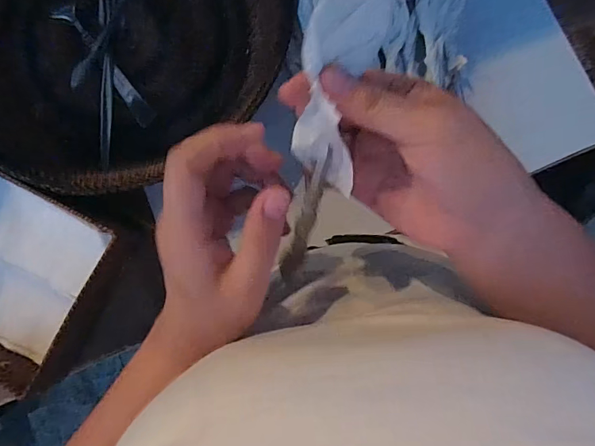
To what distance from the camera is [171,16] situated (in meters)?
0.389

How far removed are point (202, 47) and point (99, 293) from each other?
246 millimetres

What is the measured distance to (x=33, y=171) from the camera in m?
0.345

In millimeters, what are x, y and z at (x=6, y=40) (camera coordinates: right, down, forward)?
(-281, -176, 378)

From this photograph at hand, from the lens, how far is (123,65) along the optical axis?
1.263ft

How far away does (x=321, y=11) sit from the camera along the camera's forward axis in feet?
0.564

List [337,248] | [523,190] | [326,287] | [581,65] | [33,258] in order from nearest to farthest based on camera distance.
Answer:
[523,190] → [326,287] → [337,248] → [33,258] → [581,65]

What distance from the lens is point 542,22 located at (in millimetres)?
415

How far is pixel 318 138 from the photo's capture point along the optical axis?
0.198m

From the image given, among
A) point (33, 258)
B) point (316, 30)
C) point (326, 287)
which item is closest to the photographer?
point (316, 30)

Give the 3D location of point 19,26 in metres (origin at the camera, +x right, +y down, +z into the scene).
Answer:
(-0.272, -0.192, 0.382)

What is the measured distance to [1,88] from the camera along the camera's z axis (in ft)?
1.205

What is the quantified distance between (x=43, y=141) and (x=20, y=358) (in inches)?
7.78

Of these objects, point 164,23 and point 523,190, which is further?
point 164,23

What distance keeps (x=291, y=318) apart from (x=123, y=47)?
31.0cm

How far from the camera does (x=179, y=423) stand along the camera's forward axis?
0.590ft

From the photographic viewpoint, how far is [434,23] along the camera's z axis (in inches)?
15.18

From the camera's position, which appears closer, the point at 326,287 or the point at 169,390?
the point at 169,390

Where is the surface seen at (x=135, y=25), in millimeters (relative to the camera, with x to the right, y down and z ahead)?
(-159, -195, 390)

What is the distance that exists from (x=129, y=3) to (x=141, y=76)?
0.077 meters

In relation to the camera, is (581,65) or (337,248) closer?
(337,248)

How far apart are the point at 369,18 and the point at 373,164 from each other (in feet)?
0.259

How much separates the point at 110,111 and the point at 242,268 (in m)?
0.261
